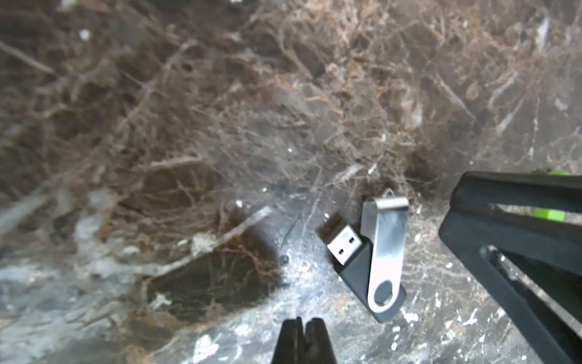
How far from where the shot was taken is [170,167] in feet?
0.271

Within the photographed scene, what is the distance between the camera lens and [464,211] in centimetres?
9.6

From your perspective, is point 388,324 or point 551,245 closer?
point 551,245

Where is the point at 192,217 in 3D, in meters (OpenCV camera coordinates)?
(-0.031, 0.010, 0.089)

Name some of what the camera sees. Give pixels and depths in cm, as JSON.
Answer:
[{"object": "usb drive", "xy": [352, 273], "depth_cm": 11.1}]

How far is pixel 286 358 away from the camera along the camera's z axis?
75 millimetres

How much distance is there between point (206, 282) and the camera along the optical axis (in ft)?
0.315

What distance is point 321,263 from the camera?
0.371 ft

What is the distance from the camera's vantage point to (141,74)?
7.4 cm

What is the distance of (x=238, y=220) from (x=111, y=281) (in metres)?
0.040

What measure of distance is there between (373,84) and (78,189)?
3.89 inches

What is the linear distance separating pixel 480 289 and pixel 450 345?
0.038 metres

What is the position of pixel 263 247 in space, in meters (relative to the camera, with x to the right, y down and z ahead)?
(-0.010, 0.022, 0.101)

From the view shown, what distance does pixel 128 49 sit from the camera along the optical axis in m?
0.072

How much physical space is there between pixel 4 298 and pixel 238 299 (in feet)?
0.208

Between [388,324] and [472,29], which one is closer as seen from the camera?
[472,29]

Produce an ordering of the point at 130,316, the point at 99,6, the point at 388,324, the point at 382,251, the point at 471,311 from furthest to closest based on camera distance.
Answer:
1. the point at 471,311
2. the point at 388,324
3. the point at 382,251
4. the point at 130,316
5. the point at 99,6

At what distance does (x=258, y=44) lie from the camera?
0.083 metres
